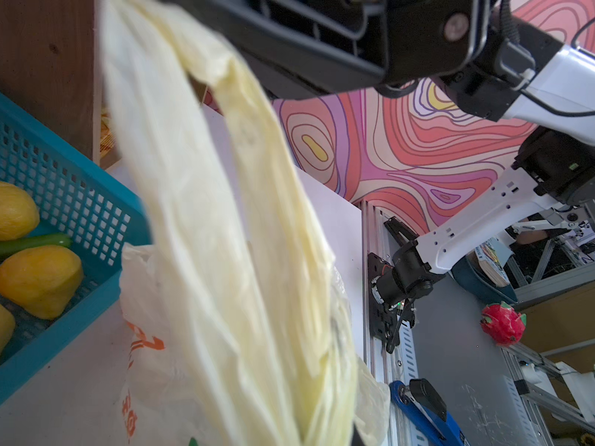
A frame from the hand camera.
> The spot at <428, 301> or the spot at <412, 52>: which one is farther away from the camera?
the spot at <428, 301>
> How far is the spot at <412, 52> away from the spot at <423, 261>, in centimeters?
40.7 centimeters
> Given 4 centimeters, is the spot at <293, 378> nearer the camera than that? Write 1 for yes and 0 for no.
0
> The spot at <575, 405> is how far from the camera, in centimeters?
70.6 centimeters
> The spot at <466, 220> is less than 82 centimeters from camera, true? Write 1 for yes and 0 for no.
1
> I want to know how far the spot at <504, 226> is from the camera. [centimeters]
33.8 centimeters
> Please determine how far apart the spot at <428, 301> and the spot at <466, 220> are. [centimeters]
33.2 centimeters
